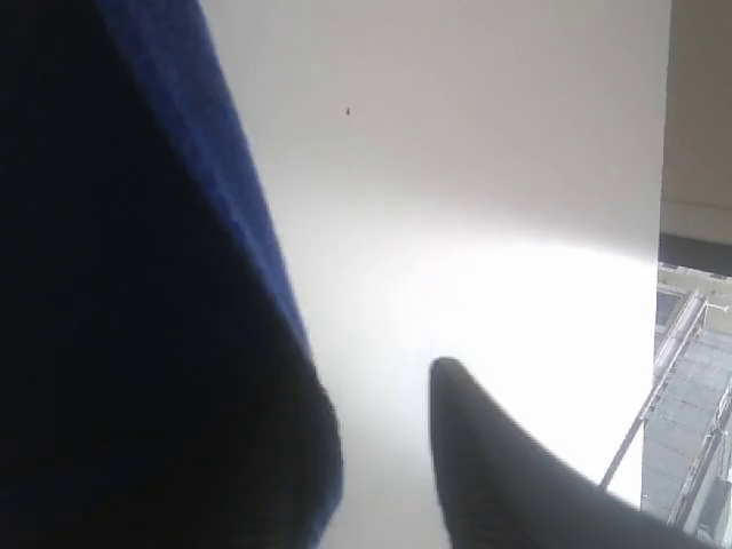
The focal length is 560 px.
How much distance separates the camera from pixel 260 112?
0.159 metres

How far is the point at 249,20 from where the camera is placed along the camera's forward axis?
15.0cm

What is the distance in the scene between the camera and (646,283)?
0.455 meters

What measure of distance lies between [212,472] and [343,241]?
0.416 ft

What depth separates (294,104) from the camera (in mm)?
167

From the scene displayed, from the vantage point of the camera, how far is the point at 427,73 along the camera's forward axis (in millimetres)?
208

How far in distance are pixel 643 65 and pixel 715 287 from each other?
9.761 ft

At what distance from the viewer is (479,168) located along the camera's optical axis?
0.812ft

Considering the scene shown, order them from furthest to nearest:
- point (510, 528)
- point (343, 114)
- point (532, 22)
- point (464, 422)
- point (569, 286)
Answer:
point (569, 286) > point (532, 22) > point (343, 114) > point (464, 422) > point (510, 528)

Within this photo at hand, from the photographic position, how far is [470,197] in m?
0.247

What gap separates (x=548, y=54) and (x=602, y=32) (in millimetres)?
58

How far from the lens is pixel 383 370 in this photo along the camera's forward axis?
229mm

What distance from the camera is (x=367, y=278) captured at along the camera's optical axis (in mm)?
209

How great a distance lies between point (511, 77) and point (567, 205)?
10.0 centimetres

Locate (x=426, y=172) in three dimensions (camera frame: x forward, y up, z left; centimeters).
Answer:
(22.0, 3.1, -2.4)

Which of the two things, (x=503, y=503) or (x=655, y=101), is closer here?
(x=503, y=503)

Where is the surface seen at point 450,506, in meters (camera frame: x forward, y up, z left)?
(0.095, -0.043, -0.014)

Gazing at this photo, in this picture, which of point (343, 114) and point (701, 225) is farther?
point (701, 225)

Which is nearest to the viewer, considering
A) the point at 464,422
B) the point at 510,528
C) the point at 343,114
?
the point at 510,528

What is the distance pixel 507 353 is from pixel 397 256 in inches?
4.76

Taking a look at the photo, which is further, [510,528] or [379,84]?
[379,84]

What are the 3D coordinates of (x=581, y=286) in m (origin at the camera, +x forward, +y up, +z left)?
(0.360, -0.022, -0.137)

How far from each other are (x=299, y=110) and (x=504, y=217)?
13.8cm
